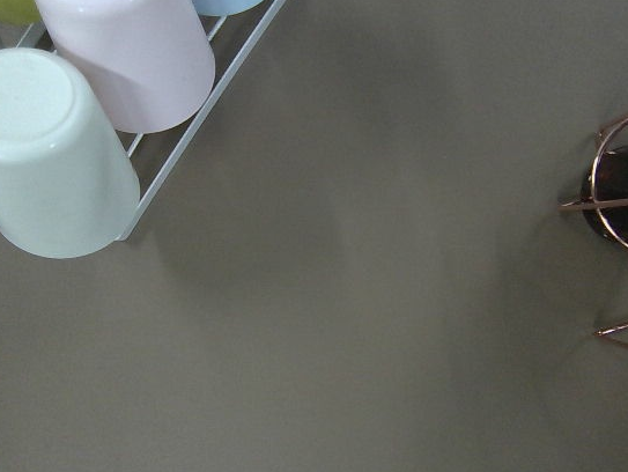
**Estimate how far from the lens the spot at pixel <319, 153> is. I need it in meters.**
0.368 m

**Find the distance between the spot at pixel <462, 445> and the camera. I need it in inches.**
14.3 in

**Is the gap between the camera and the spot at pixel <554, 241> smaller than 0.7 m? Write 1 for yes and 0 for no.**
1

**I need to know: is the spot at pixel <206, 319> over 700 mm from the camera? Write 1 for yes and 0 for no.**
0

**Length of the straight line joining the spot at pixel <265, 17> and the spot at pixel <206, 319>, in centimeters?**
20.7 cm

